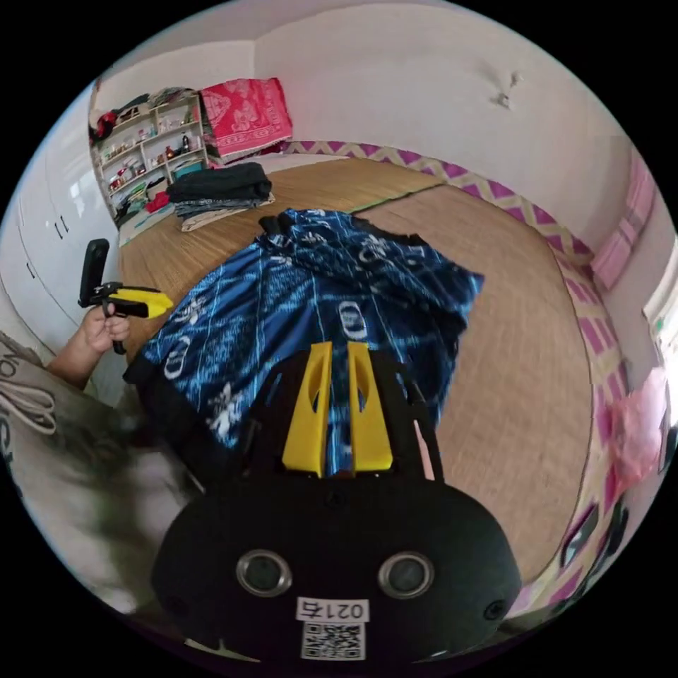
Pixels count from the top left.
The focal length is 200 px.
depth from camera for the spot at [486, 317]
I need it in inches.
19.8 inches.
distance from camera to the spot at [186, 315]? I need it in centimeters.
41.4 centimeters.
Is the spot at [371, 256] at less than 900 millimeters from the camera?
Yes.
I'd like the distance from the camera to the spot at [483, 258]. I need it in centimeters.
70.2 centimeters.
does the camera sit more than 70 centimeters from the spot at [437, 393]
No.
